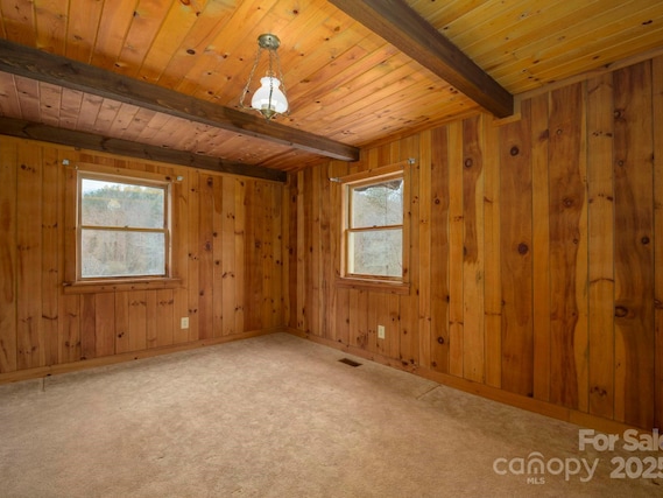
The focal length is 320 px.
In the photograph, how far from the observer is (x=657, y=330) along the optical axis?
6.14 ft

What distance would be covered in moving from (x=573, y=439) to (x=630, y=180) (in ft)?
5.33

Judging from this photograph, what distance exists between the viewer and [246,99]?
2452mm

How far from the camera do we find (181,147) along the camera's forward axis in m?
3.52

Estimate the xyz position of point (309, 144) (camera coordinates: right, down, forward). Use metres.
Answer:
(-0.22, -1.04, 3.13)

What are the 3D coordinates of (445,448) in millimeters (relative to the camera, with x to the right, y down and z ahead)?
(666, 1164, 1853)

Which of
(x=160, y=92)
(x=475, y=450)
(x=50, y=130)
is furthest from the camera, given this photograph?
(x=50, y=130)

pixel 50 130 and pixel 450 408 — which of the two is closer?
pixel 450 408

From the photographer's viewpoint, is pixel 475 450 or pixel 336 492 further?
pixel 475 450

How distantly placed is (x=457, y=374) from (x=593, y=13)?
8.23ft

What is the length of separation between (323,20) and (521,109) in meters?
1.66

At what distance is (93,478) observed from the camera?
1.55 m

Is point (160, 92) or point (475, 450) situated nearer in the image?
point (475, 450)

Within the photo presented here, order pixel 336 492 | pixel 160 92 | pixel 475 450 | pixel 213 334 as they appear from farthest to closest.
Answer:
pixel 213 334 > pixel 160 92 > pixel 475 450 > pixel 336 492

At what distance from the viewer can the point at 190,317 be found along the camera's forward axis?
3.75m

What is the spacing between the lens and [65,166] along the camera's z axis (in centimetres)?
302

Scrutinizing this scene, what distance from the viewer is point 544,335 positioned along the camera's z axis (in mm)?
2273

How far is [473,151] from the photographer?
8.65ft

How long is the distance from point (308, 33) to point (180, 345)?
3.43 metres

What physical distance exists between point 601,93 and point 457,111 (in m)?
0.90

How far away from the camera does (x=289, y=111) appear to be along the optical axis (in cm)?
262

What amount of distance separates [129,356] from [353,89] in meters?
3.41

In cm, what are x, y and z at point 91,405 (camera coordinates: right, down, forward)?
(-178, 116, 231)
